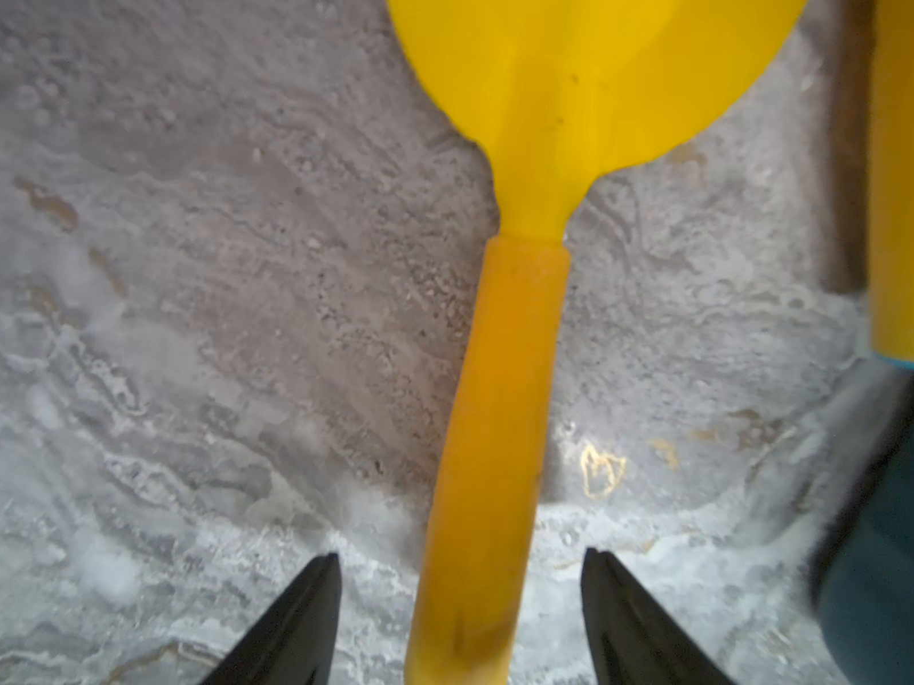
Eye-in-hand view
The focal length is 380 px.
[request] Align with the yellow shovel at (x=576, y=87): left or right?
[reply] Right.
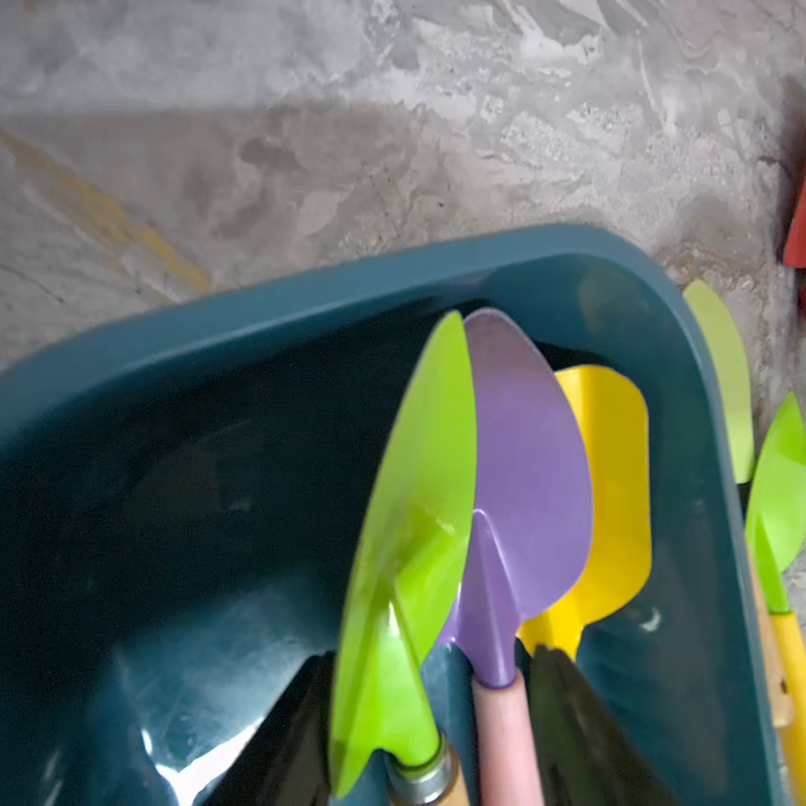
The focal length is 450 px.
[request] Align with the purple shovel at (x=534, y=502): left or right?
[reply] Right.
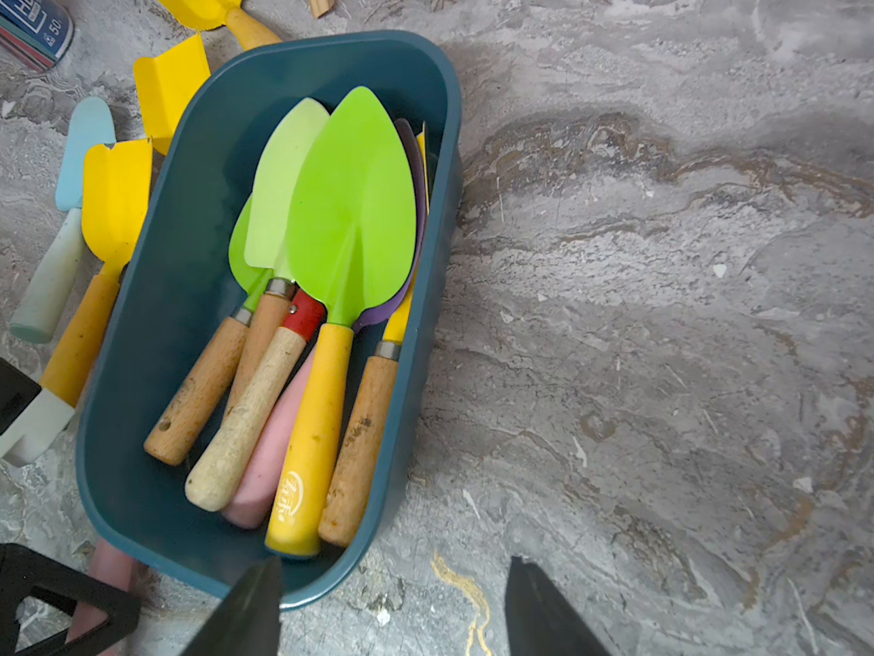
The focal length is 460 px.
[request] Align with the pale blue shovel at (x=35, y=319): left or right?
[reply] Left.
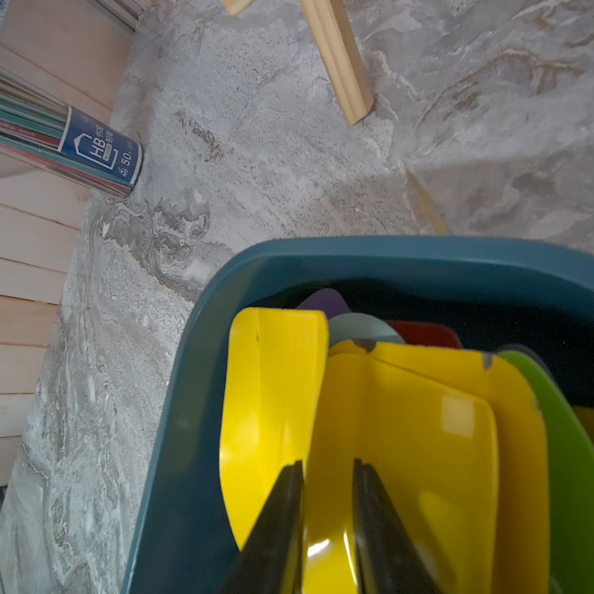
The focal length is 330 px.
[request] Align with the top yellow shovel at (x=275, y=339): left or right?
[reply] Left.
